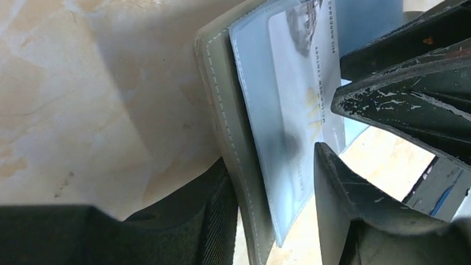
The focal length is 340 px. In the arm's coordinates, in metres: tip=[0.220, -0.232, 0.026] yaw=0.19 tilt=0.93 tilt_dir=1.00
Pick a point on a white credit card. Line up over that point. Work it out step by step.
White credit card: at (302, 27)
Where the gripper would land: (279, 151)
Gap right in the picture ≈ 0.009 m
Gap up in the picture ≈ 0.052 m
Picture right, in the arm's axes = (cos(yaw), sin(yaw)) = (cos(0.19), sin(0.19)) = (0.982, 0.189)
Picture up, in the arm's axes = (-sin(yaw), cos(yaw)) = (-0.189, 0.982)
Move = gap right × picture right + gap up × picture up = 0.009 × (0.982, 0.189) + 0.052 × (-0.189, 0.982) = (-0.001, 0.053) m
Goal = tip + move = (0.220, -0.232) + (-0.001, 0.053) = (0.219, -0.179) m
Distance to move = √((-0.001)² + 0.053²) = 0.053 m
Already lined up (within 0.02 m)? 0.053 ≥ 0.02, so no
